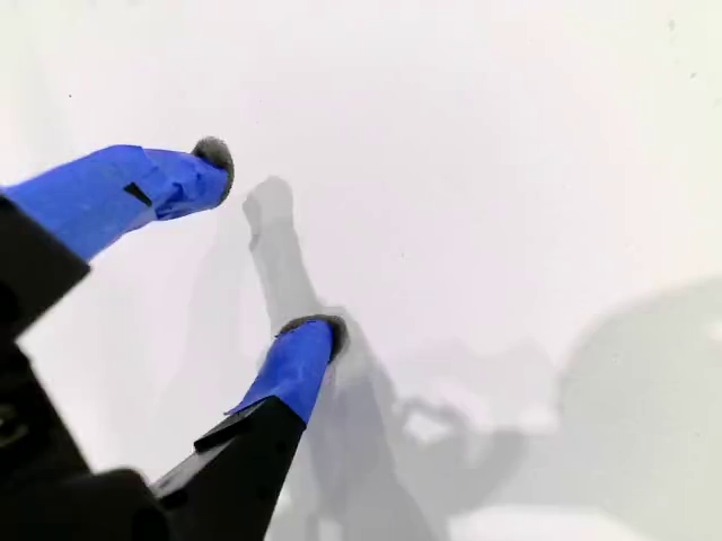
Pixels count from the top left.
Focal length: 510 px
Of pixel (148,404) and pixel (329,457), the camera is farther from pixel (148,404).
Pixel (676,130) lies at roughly 4.1 inches from the camera.
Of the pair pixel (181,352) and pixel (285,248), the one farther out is pixel (181,352).
